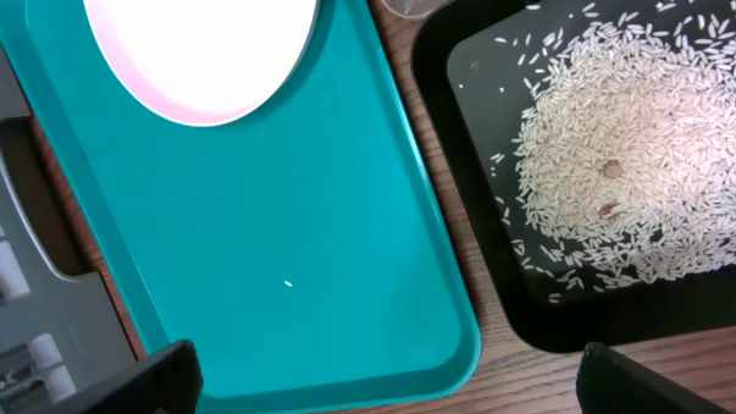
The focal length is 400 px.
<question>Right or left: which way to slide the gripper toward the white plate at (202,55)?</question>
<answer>Relative to the end effector, the white plate at (202,55) falls on the left.</answer>
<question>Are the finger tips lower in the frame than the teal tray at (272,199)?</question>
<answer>Yes.</answer>
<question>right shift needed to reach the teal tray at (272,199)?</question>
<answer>no</answer>
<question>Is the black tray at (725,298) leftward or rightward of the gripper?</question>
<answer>Horizontally, the black tray at (725,298) is offset from the gripper to the right.</answer>
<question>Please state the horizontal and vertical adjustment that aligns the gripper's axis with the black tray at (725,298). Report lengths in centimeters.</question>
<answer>In the gripper frame, pointing the fingers straight at the black tray at (725,298) calls for a shift of 16.9 cm right and 4.7 cm down.</answer>
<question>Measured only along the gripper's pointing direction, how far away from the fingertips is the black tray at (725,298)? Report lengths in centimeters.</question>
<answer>The forward distance from the fingertips along the approach axis to the black tray at (725,298) is 9.1 cm.</answer>
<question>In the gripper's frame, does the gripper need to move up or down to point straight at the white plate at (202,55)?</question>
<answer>To aim directly at the white plate at (202,55), the end effector must shift, in its own frame, up.</answer>
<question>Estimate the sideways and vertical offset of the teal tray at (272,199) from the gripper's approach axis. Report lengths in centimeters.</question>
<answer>Aligning the claw with the teal tray at (272,199) in the gripper's own frame takes 8.5 cm left and 3.7 cm down.</answer>
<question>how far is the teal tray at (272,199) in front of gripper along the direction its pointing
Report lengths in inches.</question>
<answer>The axial distance from the jaws to the teal tray at (272,199) is 7.8 in.</answer>
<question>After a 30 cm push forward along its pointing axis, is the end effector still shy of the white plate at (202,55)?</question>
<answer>no</answer>
